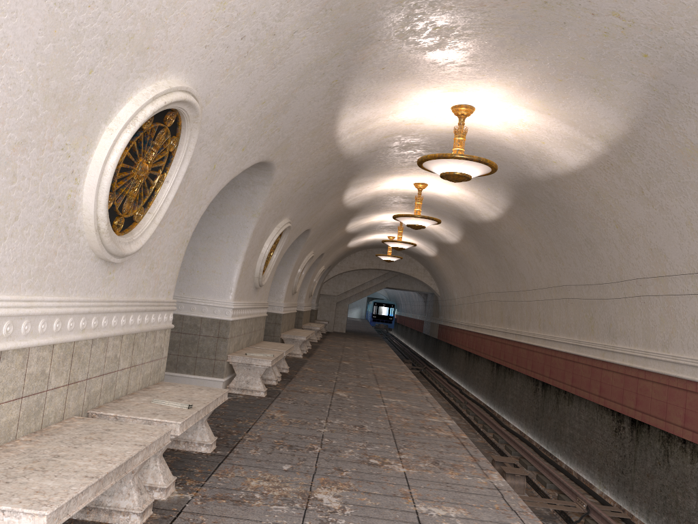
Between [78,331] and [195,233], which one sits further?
[195,233]

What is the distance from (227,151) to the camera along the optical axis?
5.33 metres

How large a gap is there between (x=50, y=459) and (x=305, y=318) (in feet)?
60.2

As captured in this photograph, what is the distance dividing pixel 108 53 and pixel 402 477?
3.86 meters

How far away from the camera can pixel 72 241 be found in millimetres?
3373

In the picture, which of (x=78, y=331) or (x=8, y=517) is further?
(x=78, y=331)

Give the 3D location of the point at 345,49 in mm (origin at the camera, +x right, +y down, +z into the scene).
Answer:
(-33, -1857, 5285)

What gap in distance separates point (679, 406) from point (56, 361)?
6797 mm

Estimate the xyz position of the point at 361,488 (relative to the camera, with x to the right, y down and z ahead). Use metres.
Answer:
(0.10, 1.72, 4.61)

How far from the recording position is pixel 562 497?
27.6ft

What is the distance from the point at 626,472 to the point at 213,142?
7.25 meters

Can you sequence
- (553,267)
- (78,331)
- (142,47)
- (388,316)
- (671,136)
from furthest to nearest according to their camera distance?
1. (388,316)
2. (553,267)
3. (671,136)
4. (78,331)
5. (142,47)

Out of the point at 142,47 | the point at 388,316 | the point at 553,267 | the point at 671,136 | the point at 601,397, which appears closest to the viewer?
the point at 142,47

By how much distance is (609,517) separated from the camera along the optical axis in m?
7.28

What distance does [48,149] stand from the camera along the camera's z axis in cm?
287

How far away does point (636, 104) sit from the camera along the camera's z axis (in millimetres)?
5940

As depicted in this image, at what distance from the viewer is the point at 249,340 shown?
387 inches

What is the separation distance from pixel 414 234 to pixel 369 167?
997 cm

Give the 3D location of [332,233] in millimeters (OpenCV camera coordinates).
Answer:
(-451, -764, 16320)

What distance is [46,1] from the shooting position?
2390 mm

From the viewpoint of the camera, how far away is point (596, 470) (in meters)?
9.42

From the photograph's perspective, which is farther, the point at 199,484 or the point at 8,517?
the point at 199,484

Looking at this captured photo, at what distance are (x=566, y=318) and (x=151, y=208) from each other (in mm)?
8817
